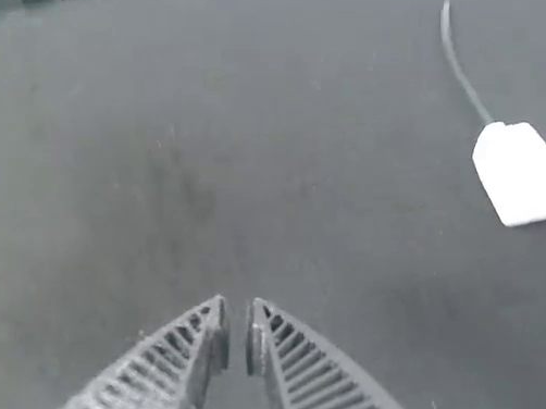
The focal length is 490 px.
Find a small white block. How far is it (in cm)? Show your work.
Pixel: (521, 173)
Opposite edges: (509, 226), (536, 131)
Span in the image = √((536 - 509)² + (226 - 131)²) = 99 px
Actual span ≈ 4.7 cm
Distance = focal length × actual span / span in the image = 490 × 4.7 / 99 = 23.3 cm
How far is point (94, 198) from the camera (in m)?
0.285
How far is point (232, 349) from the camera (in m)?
0.229
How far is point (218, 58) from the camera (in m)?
0.328
